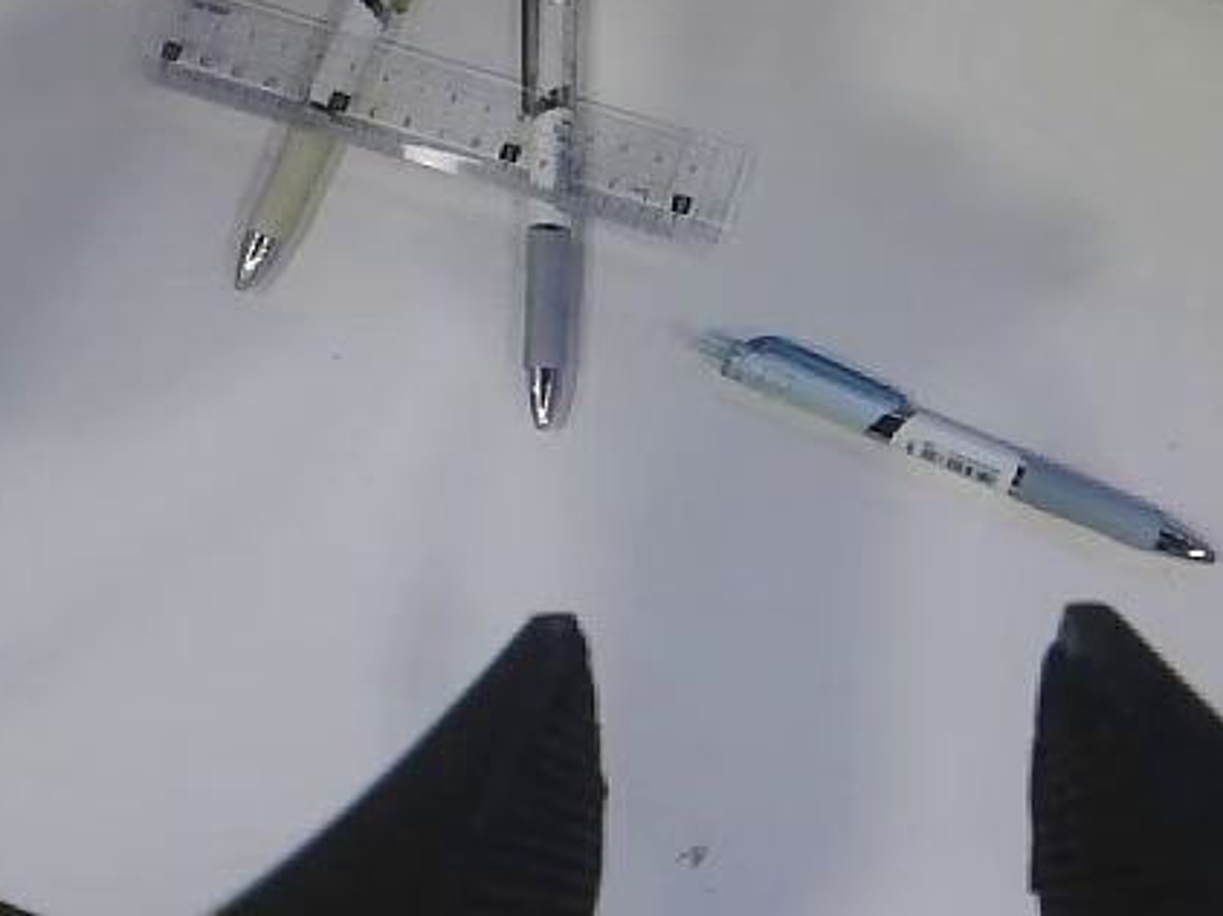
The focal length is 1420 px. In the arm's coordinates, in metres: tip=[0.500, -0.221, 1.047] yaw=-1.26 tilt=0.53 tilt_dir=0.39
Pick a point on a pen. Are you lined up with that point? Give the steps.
Pen: pixel (772, 363)
Going straight down, the gripper lands at: (836, 545)
Error right in the image: about -0.016 m
Error up in the image: about 0.048 m
Image right, in the arm's axes = (cos(yaw), sin(yaw)) = (cos(-1.26), sin(-1.26)) = (0.306, -0.952)
Image up, in the arm's axes = (-sin(yaw), cos(yaw)) = (0.952, 0.306)
Move = error right * image right + error up * image up = -0.016 * (0.306, -0.952) + 0.048 * (0.952, 0.306) = (0.041, 0.030) m
Goal = tip + move = (0.500, -0.221) + (0.041, 0.030) = (0.541, -0.191) m
Distance to move = sqrt(0.041^2 + 0.030^2) = 0.051 m
Lined up (within 0.02 m)? 0.051 >= 0.02, so no
